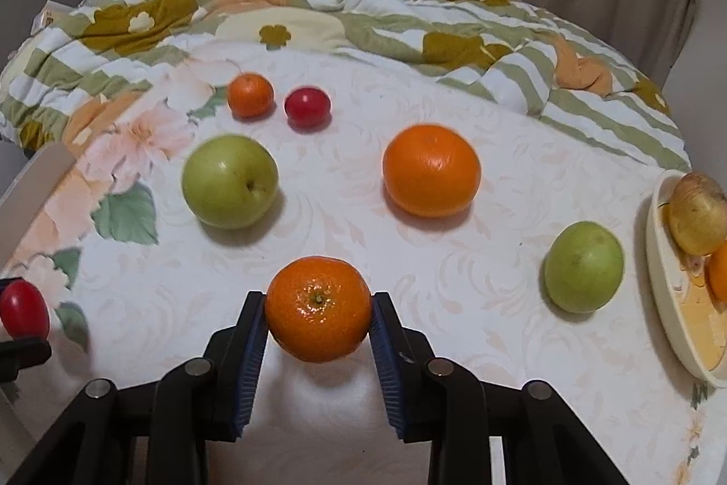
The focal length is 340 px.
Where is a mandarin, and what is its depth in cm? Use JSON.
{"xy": [318, 308], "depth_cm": 10.0}
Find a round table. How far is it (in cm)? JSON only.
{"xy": [582, 365], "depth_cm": 13.9}
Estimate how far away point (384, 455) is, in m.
0.130
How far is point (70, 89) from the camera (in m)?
0.637
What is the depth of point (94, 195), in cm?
22.2
